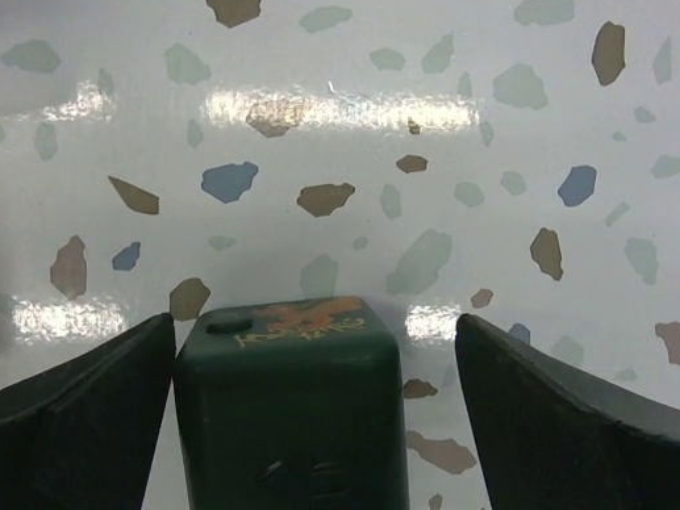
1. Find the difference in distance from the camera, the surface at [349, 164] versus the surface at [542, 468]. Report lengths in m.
0.081 meters
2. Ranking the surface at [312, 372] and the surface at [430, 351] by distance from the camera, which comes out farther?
the surface at [430, 351]
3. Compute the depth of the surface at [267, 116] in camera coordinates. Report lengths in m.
0.169 meters
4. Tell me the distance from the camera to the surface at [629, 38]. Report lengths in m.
0.181 meters
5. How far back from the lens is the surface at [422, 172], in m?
0.178 meters
